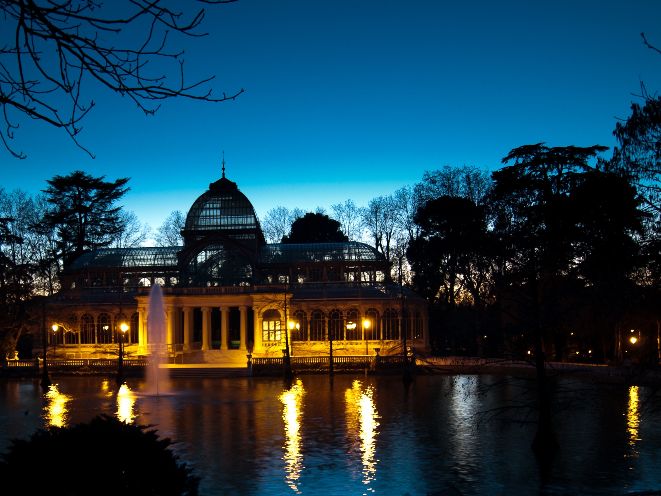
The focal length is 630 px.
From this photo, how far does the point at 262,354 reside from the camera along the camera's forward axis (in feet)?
156

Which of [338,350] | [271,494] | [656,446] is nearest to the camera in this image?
[271,494]

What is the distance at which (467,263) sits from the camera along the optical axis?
15875mm

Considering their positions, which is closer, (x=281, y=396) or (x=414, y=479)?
(x=414, y=479)

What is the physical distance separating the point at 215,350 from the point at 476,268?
109 feet

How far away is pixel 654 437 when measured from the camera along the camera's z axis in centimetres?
1793

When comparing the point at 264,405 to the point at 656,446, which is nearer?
the point at 656,446

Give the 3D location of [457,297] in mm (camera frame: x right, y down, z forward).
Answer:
(10570, 4109, 52361)

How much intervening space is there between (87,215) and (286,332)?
1366 inches

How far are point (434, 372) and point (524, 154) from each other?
1473 centimetres

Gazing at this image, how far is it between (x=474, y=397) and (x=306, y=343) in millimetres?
21952

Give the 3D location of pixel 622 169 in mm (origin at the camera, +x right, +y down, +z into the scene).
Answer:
(8670, -2326, 18518)

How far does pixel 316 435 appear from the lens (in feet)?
62.5

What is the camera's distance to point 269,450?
1696 cm

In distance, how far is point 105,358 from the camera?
4597 cm

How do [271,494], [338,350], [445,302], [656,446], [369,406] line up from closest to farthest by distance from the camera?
[271,494] < [656,446] < [369,406] < [338,350] < [445,302]

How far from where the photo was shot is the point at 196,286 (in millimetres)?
50241

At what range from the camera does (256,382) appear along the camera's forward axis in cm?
3618

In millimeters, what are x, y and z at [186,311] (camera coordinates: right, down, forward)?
(-11242, 4978, 49860)

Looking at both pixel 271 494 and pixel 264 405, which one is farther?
pixel 264 405

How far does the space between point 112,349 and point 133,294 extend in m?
4.80

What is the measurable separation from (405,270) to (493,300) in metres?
39.6

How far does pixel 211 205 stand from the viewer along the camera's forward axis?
178 ft
